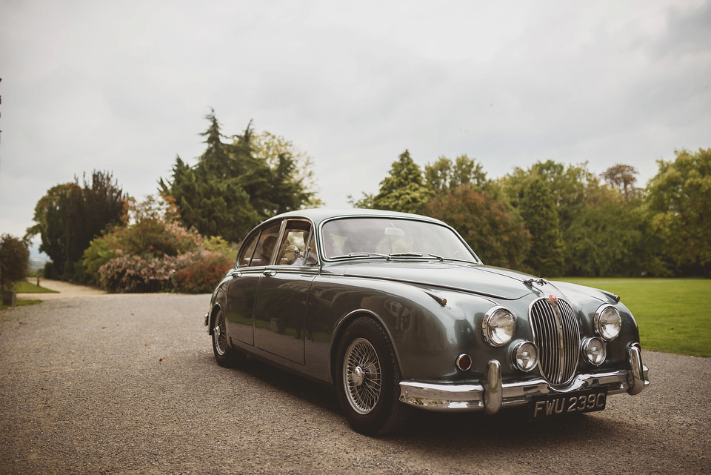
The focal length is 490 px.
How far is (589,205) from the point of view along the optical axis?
52125mm

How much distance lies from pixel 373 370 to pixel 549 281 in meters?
1.58

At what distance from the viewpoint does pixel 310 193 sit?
43062 mm

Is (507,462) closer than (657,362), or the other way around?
(507,462)

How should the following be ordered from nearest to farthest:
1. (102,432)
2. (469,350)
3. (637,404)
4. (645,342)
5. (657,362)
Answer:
(469,350) → (102,432) → (637,404) → (657,362) → (645,342)

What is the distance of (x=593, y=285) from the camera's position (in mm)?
24797

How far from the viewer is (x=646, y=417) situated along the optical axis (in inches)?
157

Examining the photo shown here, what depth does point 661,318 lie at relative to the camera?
1109 centimetres

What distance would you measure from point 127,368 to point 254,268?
6.45 feet

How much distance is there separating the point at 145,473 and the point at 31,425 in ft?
4.87

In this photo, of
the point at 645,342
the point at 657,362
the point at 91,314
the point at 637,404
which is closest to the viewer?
the point at 637,404

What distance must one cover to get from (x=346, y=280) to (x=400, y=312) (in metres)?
0.73

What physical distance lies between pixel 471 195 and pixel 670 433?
25827 millimetres

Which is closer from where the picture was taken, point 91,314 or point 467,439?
point 467,439

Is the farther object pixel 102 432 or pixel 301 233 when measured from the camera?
pixel 301 233

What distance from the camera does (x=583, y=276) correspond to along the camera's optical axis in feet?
169

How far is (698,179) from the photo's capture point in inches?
1690

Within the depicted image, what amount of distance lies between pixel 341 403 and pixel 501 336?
1.33 meters

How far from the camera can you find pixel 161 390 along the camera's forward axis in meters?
4.75

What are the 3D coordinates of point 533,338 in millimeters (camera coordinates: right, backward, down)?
(1131, -3141, 640)

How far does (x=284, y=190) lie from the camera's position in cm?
3628

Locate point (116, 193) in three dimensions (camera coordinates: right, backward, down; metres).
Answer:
(-13.83, -28.62, -2.53)

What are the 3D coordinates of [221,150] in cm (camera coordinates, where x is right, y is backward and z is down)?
(-1016, -3756, -658)
